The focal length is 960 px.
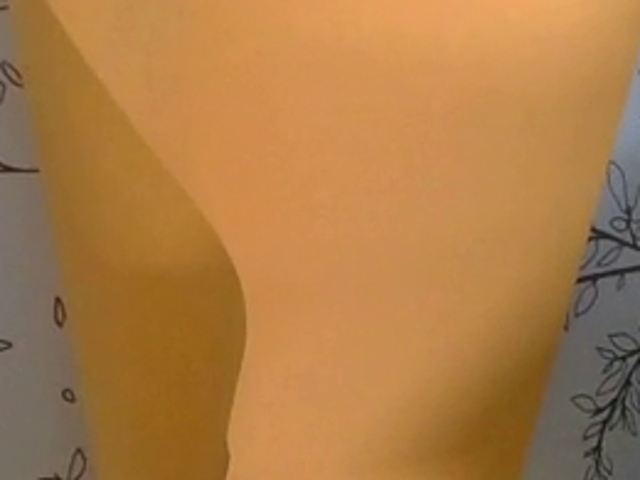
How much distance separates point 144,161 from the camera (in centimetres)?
10.5

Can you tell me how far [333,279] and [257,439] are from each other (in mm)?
22

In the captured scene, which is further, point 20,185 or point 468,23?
point 468,23

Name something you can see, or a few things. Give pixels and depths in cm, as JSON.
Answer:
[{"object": "paper", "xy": [350, 107], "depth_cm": 12.2}]

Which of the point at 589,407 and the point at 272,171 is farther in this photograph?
the point at 589,407

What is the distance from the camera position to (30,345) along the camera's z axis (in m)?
0.11

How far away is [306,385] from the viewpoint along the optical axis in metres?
0.12

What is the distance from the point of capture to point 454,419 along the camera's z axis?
0.13 m

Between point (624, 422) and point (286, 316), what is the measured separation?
0.06 m

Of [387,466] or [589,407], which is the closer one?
[387,466]

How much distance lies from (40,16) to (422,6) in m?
0.05

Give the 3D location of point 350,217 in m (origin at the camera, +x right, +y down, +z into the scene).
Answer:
(0.004, -0.003, 0.123)

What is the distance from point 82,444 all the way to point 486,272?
58mm

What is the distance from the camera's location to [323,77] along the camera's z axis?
0.393 ft

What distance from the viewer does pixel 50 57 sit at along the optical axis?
0.10 m

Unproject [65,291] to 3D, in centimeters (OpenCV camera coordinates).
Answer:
(-3.0, 0.6, 10.9)

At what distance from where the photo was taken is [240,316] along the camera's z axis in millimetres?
113

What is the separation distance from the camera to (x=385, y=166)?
0.408ft
